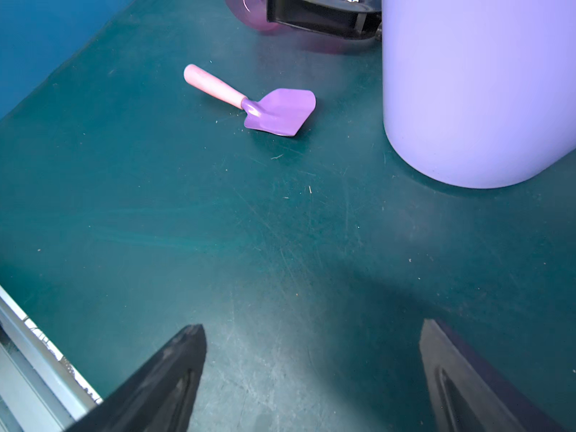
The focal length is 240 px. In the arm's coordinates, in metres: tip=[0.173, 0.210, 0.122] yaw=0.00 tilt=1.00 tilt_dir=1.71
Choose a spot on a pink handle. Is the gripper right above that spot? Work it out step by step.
Pink handle: at (197, 77)
Spot straight below the gripper: (336, 351)
Error right in the picture ≈ -0.166 m
Error up in the picture ≈ 0.301 m
Picture right, in the arm's axes = (cos(yaw), sin(yaw)) = (cos(0.00), sin(0.00)) = (1.000, 0.000)
Picture up, in the arm's axes = (-sin(yaw), cos(yaw)) = (0.000, 1.000)
Move = error right × picture right + error up × picture up = -0.166 × (1.000, 0.000) + 0.301 × (0.000, 1.000) = (-0.166, 0.301) m
New position = tip + move = (0.173, 0.210) + (-0.166, 0.301) = (0.007, 0.511) m
Length of the move = √((-0.166)² + 0.301²) = 0.344 m
Lined up (within 0.02 m)? 0.344 ≥ 0.02, so no
